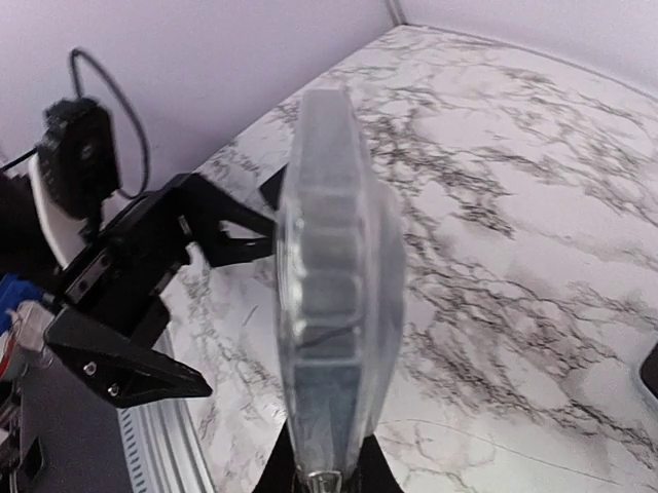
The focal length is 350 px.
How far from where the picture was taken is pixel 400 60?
0.593m

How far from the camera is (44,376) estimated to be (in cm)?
54.8

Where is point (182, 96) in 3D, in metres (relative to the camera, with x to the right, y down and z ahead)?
(-0.276, -0.297, 0.632)

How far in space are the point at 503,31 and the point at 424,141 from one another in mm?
322

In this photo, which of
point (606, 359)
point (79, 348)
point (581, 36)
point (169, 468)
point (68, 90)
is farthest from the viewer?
point (68, 90)

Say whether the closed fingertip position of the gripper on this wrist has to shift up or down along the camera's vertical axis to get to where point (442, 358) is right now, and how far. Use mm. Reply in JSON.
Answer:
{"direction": "down", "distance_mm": 45}

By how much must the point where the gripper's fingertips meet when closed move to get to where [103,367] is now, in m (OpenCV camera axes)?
(-0.107, 0.008, 0.050)

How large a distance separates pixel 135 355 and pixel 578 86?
56.5 cm

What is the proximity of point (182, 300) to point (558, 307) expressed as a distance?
1.489 feet

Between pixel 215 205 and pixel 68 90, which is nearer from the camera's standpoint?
pixel 215 205

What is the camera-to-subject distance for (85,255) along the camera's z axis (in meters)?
0.170

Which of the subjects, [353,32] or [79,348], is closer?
[79,348]

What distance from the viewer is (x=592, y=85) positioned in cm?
35.9

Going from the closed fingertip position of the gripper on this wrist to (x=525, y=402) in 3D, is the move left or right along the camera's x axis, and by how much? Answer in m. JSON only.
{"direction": "right", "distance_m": 0.157}

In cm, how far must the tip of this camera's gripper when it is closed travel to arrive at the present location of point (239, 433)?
27.4

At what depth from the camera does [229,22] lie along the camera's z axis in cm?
59.0

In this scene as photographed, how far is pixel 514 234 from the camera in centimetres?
30.9

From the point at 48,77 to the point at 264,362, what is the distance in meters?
0.637

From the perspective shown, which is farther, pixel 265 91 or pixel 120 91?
pixel 265 91

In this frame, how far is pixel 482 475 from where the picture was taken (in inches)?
8.14

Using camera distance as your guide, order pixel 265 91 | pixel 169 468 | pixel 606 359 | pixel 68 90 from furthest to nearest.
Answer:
pixel 265 91 → pixel 68 90 → pixel 169 468 → pixel 606 359

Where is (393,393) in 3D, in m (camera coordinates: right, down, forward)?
(0.062, 0.126, 0.278)

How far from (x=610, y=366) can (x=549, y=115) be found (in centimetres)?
31.5

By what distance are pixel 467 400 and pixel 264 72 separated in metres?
0.696

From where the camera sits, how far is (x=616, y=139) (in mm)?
302

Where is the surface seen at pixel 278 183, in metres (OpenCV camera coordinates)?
(-0.062, -0.090, 0.513)

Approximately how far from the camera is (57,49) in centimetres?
45.6
